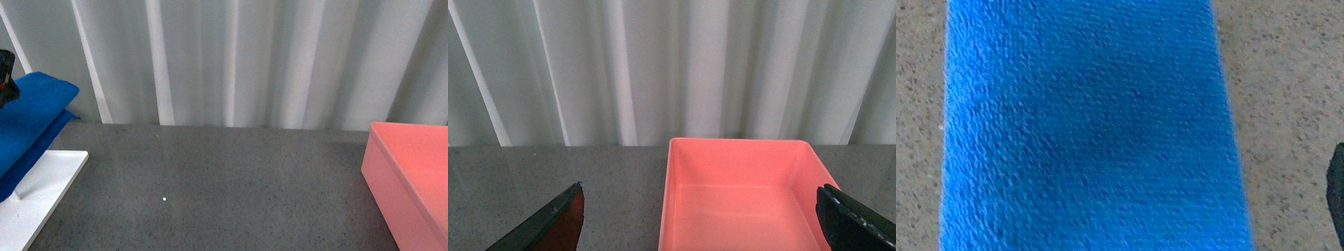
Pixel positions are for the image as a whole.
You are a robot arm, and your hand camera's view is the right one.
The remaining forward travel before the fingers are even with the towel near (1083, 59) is 6.7 cm.
